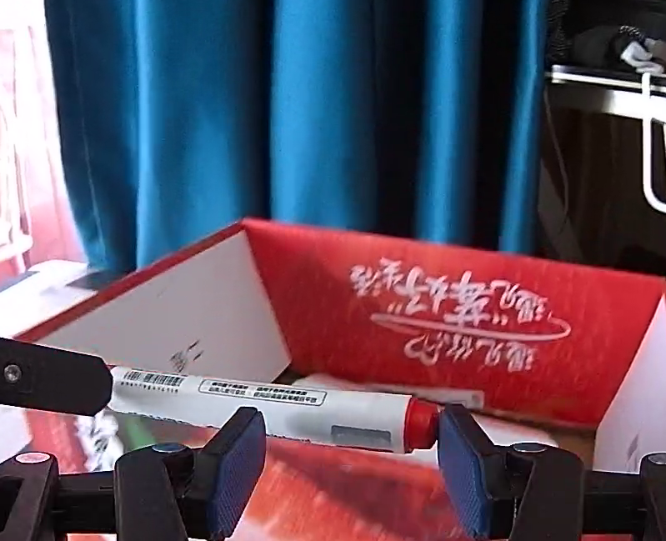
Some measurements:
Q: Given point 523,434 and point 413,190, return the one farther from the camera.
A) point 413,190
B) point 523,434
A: A)
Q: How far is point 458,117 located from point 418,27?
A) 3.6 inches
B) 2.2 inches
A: A)
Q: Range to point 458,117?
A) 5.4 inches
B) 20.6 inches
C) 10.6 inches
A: B)
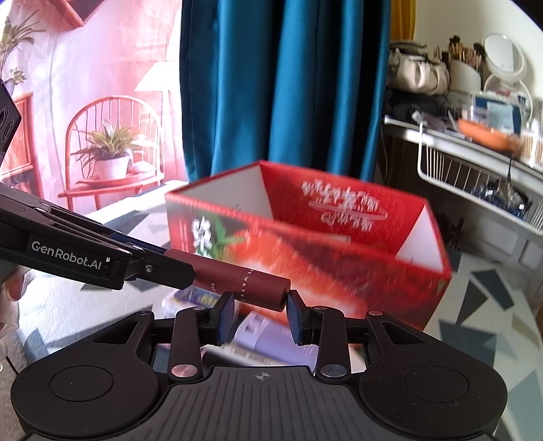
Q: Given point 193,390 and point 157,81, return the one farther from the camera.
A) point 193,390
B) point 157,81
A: B)
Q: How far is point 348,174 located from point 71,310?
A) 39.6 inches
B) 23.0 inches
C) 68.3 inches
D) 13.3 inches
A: B)
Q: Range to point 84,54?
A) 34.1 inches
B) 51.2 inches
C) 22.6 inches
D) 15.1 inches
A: C)
